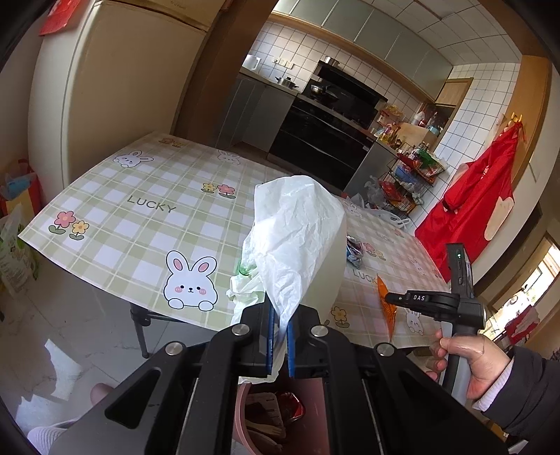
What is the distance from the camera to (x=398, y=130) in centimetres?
214.0

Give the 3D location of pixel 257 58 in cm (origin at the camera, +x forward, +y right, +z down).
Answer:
(191.1, -25.1, -203.6)

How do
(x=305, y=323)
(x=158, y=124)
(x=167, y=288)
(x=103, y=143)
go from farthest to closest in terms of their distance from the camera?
(x=158, y=124)
(x=103, y=143)
(x=167, y=288)
(x=305, y=323)

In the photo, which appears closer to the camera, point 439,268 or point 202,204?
point 202,204

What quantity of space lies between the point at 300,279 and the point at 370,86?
2.898 meters

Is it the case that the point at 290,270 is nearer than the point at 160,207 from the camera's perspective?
Yes

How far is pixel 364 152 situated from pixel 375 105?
75.0cm

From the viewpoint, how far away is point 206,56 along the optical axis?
22.75 inches

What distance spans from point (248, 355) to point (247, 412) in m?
0.478

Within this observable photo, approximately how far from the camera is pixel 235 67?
776 mm

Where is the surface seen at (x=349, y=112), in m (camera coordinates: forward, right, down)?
(2.167, 0.839, -1.415)

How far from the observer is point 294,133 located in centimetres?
204.7

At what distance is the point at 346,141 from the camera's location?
6.562ft

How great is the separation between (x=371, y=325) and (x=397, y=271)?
278 millimetres

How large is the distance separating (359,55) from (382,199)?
1789 millimetres

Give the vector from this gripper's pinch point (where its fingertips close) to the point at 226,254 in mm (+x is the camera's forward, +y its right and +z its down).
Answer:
(201, -81, -1)

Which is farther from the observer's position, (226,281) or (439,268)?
(439,268)

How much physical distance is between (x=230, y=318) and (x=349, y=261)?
31.3 cm

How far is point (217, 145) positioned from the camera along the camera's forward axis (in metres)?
1.496

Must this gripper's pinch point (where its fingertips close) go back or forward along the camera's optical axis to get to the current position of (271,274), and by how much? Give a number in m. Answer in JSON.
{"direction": "back", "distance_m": 0.027}

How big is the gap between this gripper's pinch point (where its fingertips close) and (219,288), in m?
0.173

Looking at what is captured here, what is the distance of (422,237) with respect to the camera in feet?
3.730

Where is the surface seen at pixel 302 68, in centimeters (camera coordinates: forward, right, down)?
(205.4, 28.9, -200.6)

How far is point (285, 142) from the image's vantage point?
2120mm

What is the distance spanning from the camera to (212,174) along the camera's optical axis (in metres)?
0.505

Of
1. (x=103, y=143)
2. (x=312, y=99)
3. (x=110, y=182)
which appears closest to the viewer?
(x=110, y=182)

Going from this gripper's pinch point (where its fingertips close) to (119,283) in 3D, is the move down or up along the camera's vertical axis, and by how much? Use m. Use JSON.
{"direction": "down", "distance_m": 0.028}
